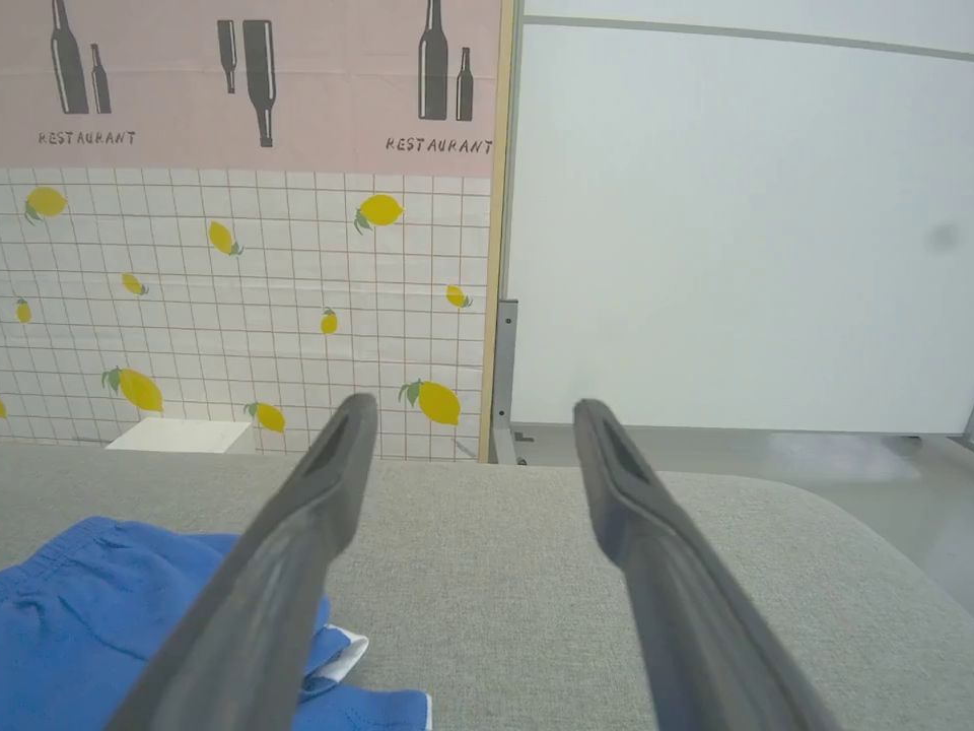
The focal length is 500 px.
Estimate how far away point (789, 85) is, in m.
0.905
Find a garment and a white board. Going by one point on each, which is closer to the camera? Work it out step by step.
Garment: at (22, 653), depth ≈ 17.2 cm
White board: at (784, 196), depth ≈ 96.5 cm
Comparison: 17.2 < 96.5
Closer to the camera: garment
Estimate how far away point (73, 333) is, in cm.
93.7
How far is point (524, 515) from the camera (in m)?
0.386
